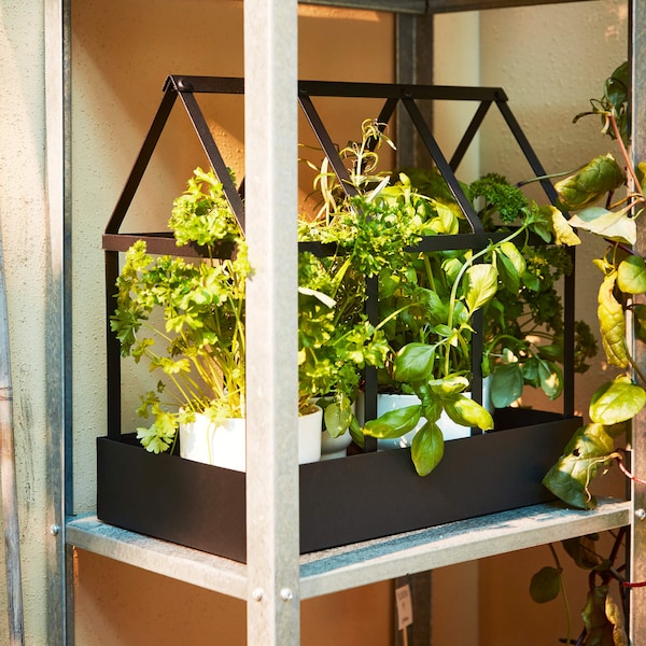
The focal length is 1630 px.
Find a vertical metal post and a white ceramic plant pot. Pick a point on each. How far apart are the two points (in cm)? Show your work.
Vertical metal post: pixel (413, 73), depth ≈ 161.9 cm
White ceramic plant pot: pixel (235, 440), depth ≈ 117.8 cm
Gap in the image plane ≈ 36.6 cm
Depth gap = 161.9 - 117.8 = 44.1 cm
Total distance = √(gap in the image plane² + depth gap²) = √(36.6² + 44.1²) = 57.3 cm
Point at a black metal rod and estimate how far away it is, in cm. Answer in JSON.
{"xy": [397, 90], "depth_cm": 135.5}
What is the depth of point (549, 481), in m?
1.304
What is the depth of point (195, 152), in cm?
141.1
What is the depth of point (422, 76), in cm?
162.2
